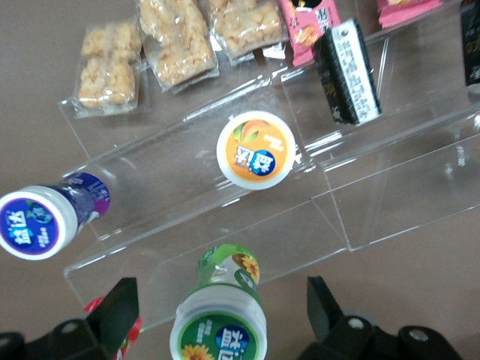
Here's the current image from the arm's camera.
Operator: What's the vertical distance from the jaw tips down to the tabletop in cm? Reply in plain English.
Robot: The tips are 22.6 cm up.
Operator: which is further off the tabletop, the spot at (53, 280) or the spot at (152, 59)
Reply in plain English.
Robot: It's the spot at (152, 59).
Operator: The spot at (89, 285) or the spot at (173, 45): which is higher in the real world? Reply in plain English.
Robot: The spot at (89, 285) is higher.
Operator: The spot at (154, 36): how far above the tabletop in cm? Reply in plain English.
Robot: It's 2.7 cm up.
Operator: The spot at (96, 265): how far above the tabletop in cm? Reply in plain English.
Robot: Its height is 14.4 cm.
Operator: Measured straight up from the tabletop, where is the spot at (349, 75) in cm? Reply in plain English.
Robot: It's 14.0 cm up.
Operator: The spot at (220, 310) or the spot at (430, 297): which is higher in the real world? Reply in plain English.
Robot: It's the spot at (220, 310).
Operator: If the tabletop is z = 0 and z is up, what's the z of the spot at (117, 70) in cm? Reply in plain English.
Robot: Its height is 5.0 cm.
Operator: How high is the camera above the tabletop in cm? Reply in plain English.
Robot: It's 36.6 cm up.
